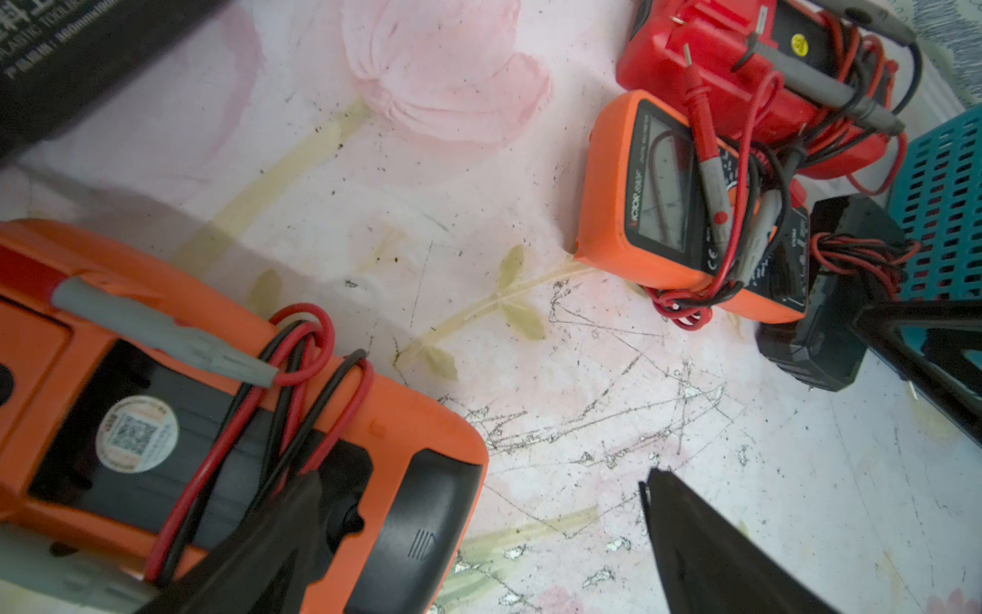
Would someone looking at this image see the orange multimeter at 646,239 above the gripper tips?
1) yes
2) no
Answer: 1)
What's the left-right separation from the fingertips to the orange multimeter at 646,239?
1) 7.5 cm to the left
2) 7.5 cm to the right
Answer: 2)
